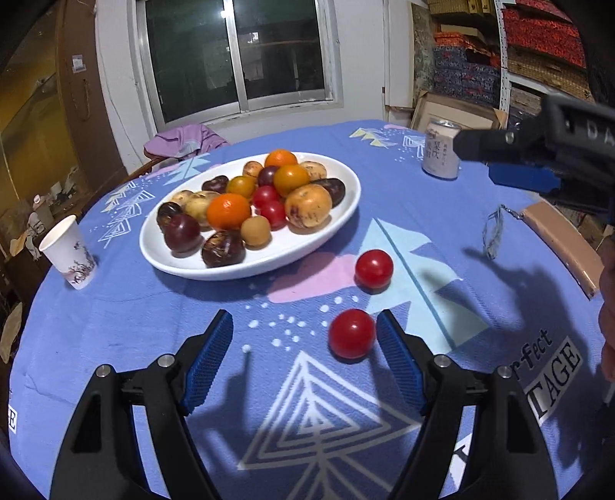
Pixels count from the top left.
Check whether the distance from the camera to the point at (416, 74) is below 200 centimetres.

Yes

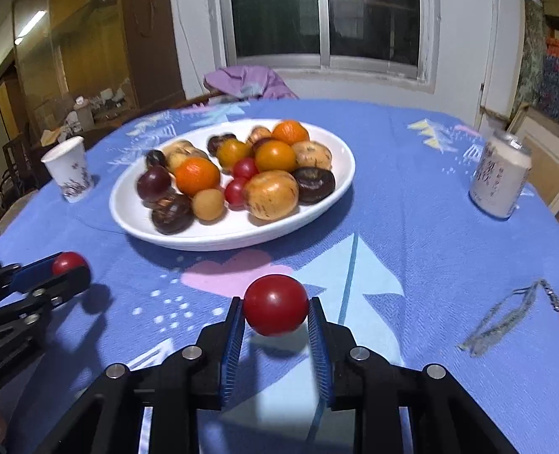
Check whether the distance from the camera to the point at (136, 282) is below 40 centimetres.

Yes

